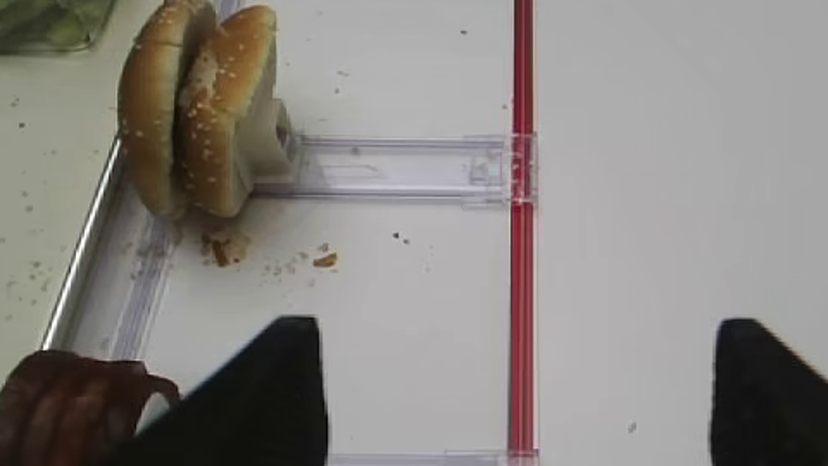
fingertips to the patties located at <59, 427>: Left by 6 in, then down by 4 in, then forward by 5 in.
